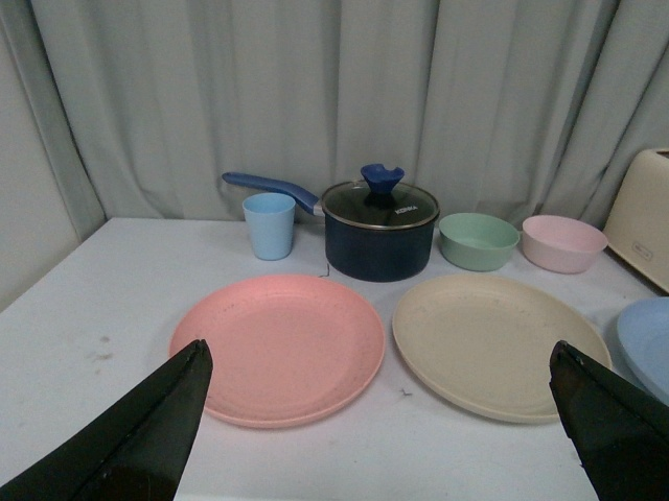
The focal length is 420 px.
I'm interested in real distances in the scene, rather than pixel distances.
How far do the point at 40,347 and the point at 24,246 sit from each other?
0.577 feet

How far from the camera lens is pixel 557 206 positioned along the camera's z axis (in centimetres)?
68.8

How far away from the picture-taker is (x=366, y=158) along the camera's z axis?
646 millimetres

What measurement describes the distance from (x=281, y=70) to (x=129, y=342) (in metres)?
0.40

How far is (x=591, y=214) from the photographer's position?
27.51 inches

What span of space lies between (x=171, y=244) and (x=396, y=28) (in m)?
0.46

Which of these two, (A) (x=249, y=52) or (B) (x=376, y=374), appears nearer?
(B) (x=376, y=374)

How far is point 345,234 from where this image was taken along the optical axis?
0.56m

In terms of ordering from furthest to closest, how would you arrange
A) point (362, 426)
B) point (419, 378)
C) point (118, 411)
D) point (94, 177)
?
point (94, 177) → point (419, 378) → point (362, 426) → point (118, 411)

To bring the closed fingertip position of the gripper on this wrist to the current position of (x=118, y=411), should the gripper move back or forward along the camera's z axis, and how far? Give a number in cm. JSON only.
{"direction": "back", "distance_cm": 2.8}

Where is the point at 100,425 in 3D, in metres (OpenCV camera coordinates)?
(-0.040, 0.029, 0.070)

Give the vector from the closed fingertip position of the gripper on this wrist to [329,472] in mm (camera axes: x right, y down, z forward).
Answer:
(-12, 157, 240)

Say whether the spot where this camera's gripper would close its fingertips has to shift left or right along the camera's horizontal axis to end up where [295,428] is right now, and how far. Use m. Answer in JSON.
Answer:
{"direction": "left", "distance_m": 0.044}

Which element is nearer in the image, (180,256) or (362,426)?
(362,426)

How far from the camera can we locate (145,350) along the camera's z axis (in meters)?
0.46

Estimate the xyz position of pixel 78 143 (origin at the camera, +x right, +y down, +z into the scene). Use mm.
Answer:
(-393, -175, 638)

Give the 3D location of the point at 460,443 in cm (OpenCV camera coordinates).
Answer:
(11.2, 16.5, 36.7)

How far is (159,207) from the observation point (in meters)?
0.72

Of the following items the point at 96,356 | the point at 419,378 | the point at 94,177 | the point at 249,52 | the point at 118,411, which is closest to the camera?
the point at 118,411

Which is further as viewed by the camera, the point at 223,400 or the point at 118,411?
the point at 223,400

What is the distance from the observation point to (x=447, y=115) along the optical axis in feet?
1.95

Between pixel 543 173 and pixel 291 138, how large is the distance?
39.6 centimetres

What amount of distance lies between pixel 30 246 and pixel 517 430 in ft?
2.11

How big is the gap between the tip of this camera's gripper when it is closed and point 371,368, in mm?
325

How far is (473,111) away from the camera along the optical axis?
591 millimetres

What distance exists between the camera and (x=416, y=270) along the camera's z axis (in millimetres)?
595

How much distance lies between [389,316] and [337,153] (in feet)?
0.89
